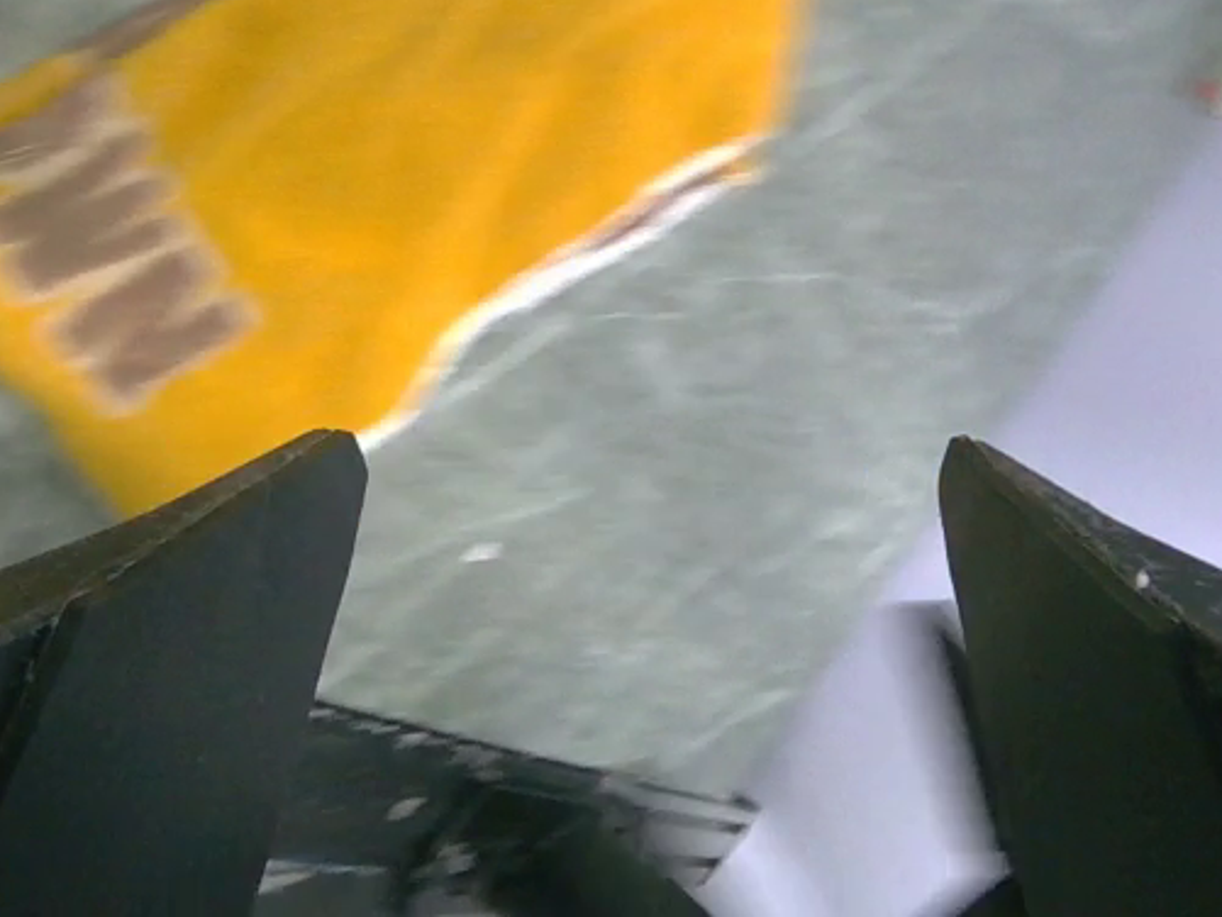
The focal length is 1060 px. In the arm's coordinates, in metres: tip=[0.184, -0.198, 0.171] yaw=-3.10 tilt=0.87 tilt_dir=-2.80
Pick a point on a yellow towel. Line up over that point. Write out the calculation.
Yellow towel: pixel (223, 220)
Where the gripper would land: (184, 154)
Offset right in the picture ≈ 0.003 m
Offset up in the picture ≈ -0.018 m
Picture right, in the arm's axes = (cos(yaw), sin(yaw)) = (cos(-3.10), sin(-3.10)) = (-0.999, -0.042)
Picture up, in the arm's axes = (-sin(yaw), cos(yaw)) = (0.042, -0.999)
Move = offset right × picture right + offset up × picture up = 0.003 × (-0.999, -0.042) + (-0.018) × (0.042, -0.999) = (-0.004, 0.018) m
New position = tip + move = (0.184, -0.198) + (-0.004, 0.018) = (0.180, -0.180) m
Length of the move = √((-0.004)² + 0.018²) = 0.018 m
Lined up to begin with (within 0.02 m)? 0.018 < 0.02, so yes
